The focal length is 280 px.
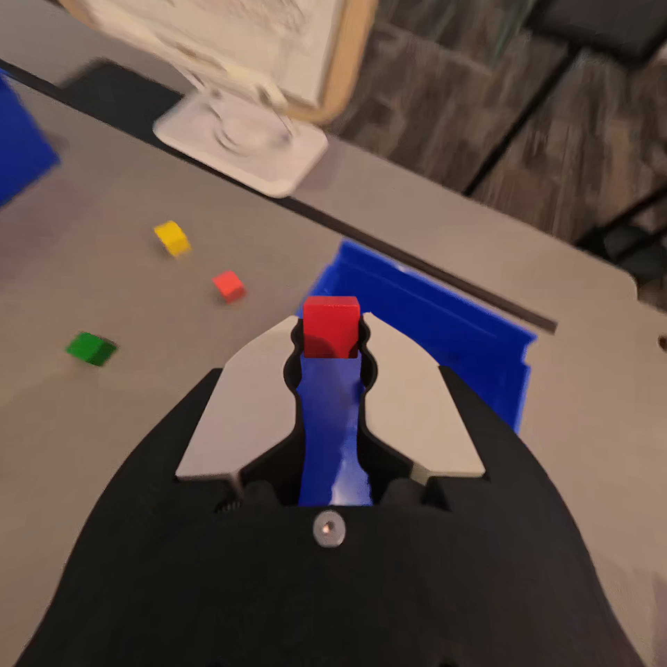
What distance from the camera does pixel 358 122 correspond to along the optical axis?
1591 millimetres

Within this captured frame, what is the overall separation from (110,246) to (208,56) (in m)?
0.238

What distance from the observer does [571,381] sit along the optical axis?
375mm

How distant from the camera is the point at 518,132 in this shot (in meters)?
0.669

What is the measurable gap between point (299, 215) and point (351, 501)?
369 mm

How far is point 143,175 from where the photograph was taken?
1.284ft

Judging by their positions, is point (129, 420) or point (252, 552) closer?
point (252, 552)

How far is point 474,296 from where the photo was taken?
40.1 cm

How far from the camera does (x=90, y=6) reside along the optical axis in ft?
0.918

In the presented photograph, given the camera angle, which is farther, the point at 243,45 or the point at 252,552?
the point at 243,45

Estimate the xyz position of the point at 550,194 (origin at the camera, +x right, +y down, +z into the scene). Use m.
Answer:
(1.236, -0.791, 1.594)

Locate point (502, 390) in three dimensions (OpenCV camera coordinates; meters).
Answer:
(0.163, 0.055, 0.269)

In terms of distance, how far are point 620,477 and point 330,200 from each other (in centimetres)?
52.5

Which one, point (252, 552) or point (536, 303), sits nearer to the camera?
point (252, 552)

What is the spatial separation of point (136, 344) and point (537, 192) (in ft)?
6.709

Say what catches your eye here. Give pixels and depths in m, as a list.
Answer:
- orange-red cube [228,286]: 0.326 m
- green cube [91,348]: 0.282 m
- stand [241,151]: 0.423 m
- yellow cube [172,238]: 0.337 m
- blue bin [433,325]: 0.324 m
- red cube [330,325]: 0.124 m

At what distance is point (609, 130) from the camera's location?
1919 mm

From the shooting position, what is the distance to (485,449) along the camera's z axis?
68mm
